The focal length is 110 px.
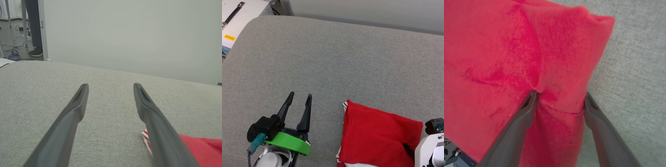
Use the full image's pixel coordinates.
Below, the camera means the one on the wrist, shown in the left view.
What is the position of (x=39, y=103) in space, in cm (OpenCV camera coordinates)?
(-16.1, 4.5, 24.9)

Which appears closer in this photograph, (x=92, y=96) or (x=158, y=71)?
(x=92, y=96)

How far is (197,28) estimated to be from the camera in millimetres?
585

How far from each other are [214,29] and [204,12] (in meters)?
0.116

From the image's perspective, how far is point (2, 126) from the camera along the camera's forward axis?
19.3 cm

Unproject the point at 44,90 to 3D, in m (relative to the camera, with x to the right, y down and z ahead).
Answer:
(-0.171, 0.018, 0.284)

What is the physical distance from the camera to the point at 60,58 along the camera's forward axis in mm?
687

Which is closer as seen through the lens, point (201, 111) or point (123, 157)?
point (123, 157)

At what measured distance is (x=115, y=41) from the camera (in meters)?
0.625

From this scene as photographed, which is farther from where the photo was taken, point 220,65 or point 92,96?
point 220,65

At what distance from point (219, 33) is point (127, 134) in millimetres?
757

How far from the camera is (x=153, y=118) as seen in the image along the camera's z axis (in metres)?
0.074

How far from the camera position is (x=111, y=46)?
64.0cm

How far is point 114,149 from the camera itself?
0.204m

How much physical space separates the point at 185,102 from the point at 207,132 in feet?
0.329

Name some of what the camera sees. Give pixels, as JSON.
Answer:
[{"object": "garment", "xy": [214, 148]}]

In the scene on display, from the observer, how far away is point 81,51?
2.157ft

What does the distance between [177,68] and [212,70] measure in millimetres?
234
